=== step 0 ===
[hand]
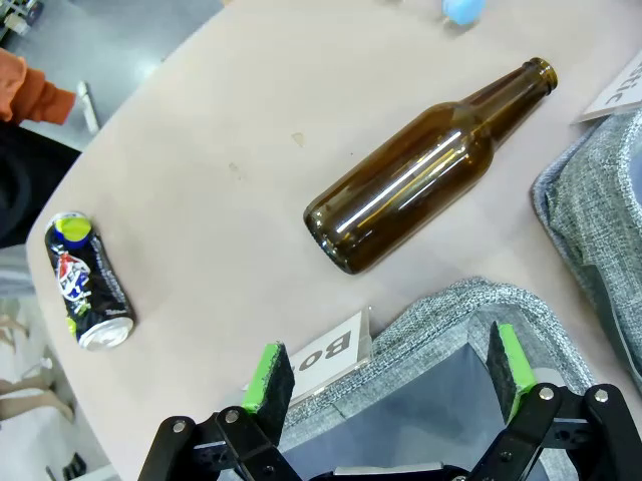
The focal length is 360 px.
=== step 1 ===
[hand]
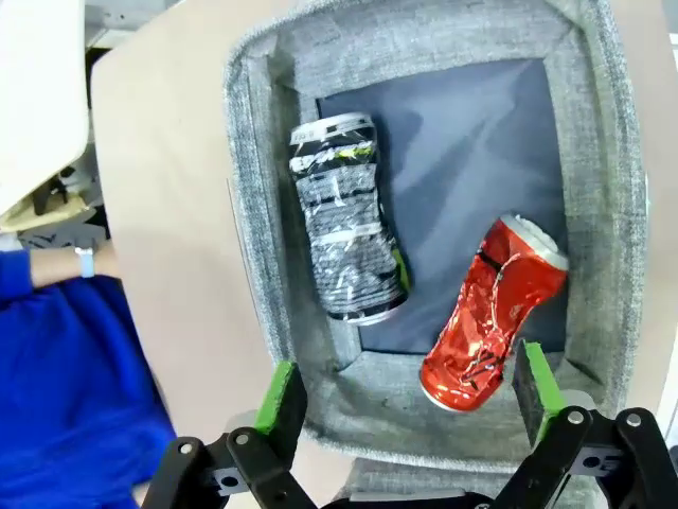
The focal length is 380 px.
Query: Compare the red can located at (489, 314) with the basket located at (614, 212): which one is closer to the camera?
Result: In the depth comparison of the red can located at (489, 314) and the basket located at (614, 212), the closer one is the basket.
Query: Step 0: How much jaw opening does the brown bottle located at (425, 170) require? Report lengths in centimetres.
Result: The real width of the brown bottle located at (425, 170) is roughly 5.4 cm.
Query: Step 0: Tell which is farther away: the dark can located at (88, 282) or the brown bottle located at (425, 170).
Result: Out of the dark can located at (88, 282) and the brown bottle located at (425, 170), the one further from the camera is the dark can.
